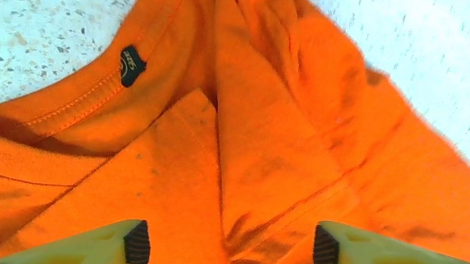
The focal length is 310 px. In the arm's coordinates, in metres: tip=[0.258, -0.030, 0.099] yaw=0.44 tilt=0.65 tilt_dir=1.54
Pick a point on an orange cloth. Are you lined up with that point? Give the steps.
Orange cloth: pixel (255, 131)
Spot straight below the gripper: (181, 199)
Gap right in the image ≈ 0.041 m
Gap up in the image ≈ 0.038 m
Image right, in the arm's axes = (cos(yaw), sin(yaw)) = (cos(0.44), sin(0.44)) = (0.905, 0.426)
Image up, in the arm's axes = (-sin(yaw), cos(yaw)) = (-0.426, 0.905)
Move = gap right × image right + gap up × image up = 0.041 × (0.905, 0.426) + 0.038 × (-0.426, 0.905) = (0.021, 0.052) m
New position = tip + move = (0.258, -0.030) + (0.021, 0.052) = (0.279, 0.022) m
Length of the move = √(0.021² + 0.052²) = 0.056 m
Lined up (within 0.02 m)? 0.056 ≥ 0.02, so no
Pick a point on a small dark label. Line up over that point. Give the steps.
Small dark label: pixel (132, 64)
Spot straight below the gripper: (181, 199)
Gap right in the image ≈ -0.028 m
Gap up in the image ≈ 0.074 m
Image right, in the arm's axes = (cos(yaw), sin(yaw)) = (cos(0.44), sin(0.44)) = (0.905, 0.426)
Image up, in the arm's axes = (-sin(yaw), cos(yaw)) = (-0.426, 0.905)
Move = gap right × image right + gap up × image up = -0.028 × (0.905, 0.426) + 0.074 × (-0.426, 0.905) = (-0.057, 0.055) m
New position = tip + move = (0.258, -0.030) + (-0.057, 0.055) = (0.201, 0.025) m
Length of the move = √((-0.057)² + 0.055²) = 0.079 m
Already lined up (within 0.02 m)? 0.079 ≥ 0.02, so no
